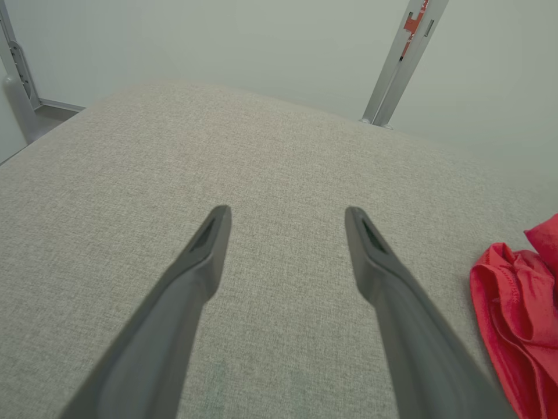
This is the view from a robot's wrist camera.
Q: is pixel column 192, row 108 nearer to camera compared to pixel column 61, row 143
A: nope
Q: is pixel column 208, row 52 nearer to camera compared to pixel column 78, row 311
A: nope
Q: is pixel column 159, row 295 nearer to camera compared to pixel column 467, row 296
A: yep
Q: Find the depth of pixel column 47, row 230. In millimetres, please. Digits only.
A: 219
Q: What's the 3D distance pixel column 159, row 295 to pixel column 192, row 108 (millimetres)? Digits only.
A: 362
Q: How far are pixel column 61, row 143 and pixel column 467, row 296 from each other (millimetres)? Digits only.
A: 429
